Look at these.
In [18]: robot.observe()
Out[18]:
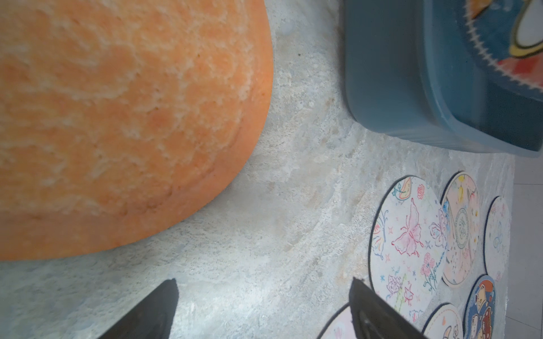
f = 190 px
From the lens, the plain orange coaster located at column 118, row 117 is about ninety-one millimetres away.
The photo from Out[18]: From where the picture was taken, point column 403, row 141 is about two hundred twenty-four millimetres away.
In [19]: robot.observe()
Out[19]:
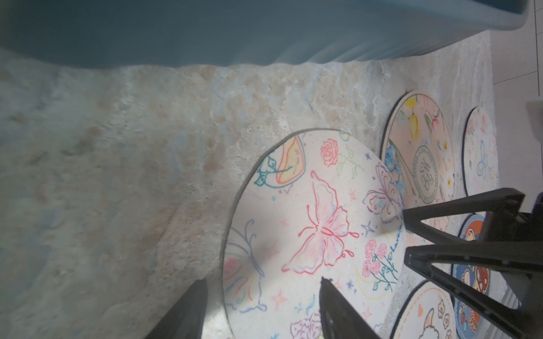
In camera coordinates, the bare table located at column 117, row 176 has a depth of seventy-six millimetres.
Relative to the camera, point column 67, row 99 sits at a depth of sixty-nine millimetres.
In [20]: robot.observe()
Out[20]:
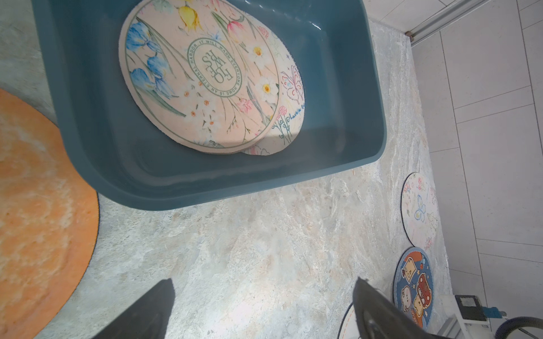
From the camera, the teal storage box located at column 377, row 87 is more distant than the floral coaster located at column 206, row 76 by sixty-six millimetres.
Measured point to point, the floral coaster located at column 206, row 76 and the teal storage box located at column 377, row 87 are two hundred thirty-five millimetres apart.
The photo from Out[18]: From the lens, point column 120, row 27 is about ninety millimetres away.
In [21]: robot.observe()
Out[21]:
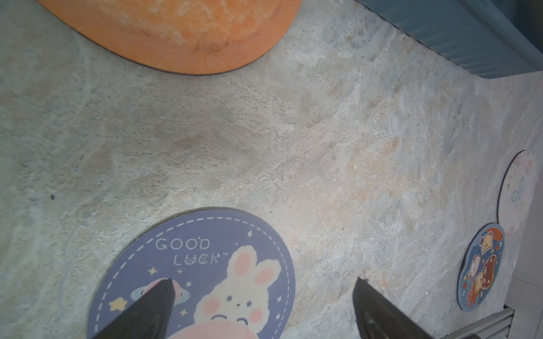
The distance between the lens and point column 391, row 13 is one hundred eighty-one millimetres.
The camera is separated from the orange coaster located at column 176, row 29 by one hundred thirty millimetres.
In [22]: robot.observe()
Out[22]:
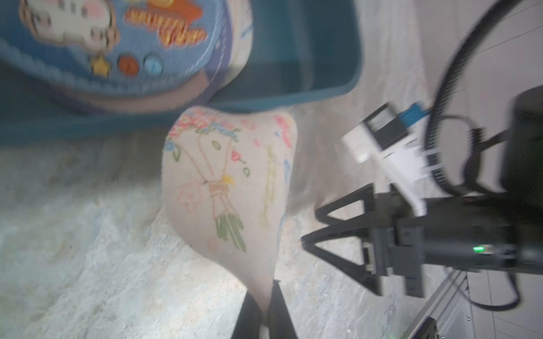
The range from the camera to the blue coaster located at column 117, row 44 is one hundred thirty-nine millimetres.
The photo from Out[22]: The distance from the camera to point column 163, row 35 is one hundred fifty-two millimetres.
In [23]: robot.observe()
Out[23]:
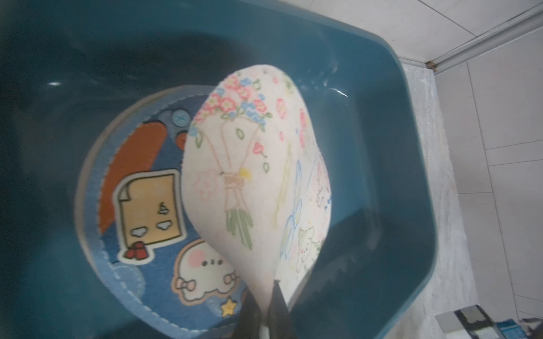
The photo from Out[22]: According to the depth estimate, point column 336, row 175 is two hundred seventy-five millimetres from the camera.
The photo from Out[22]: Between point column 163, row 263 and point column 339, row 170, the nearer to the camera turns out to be point column 163, row 263.
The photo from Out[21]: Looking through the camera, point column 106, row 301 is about one hundred thirty-eight millimetres away.
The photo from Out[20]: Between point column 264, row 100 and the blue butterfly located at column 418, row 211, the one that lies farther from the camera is the blue butterfly located at column 418, row 211.
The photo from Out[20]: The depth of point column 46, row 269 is one hundred forty-two millimetres.
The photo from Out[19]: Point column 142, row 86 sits eighty-one millimetres from the camera.
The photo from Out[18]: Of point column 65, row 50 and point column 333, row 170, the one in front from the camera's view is point column 65, row 50.
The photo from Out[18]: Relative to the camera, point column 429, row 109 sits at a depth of one hundred twenty-five millimetres.
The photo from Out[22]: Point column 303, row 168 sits two hundred forty-six millimetres from the camera.
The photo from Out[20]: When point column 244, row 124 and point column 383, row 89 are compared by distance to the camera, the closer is point column 244, row 124.
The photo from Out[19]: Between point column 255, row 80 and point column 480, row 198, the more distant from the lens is point column 480, row 198.
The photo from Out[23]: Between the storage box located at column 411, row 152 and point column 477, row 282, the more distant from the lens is point column 477, row 282.
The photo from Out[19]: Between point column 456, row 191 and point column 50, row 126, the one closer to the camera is point column 50, row 126.
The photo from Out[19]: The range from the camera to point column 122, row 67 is seventy-seven millimetres.
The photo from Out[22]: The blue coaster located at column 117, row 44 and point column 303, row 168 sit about two hundred eight millimetres from each other.
